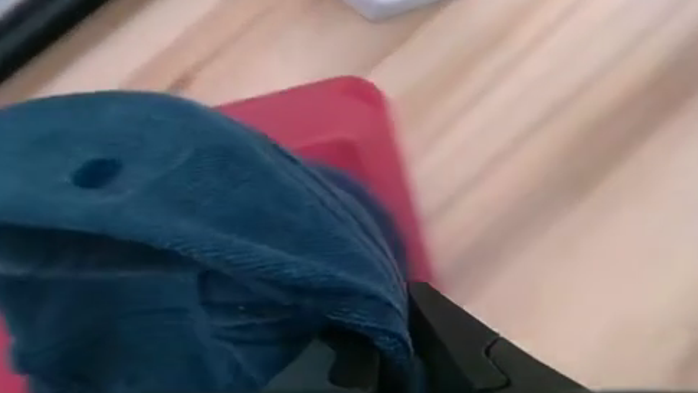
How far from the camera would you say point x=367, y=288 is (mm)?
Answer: 85 millimeters
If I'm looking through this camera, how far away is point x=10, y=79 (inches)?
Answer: 10.8 inches
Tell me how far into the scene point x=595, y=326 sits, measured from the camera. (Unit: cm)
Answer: 27.1 centimeters
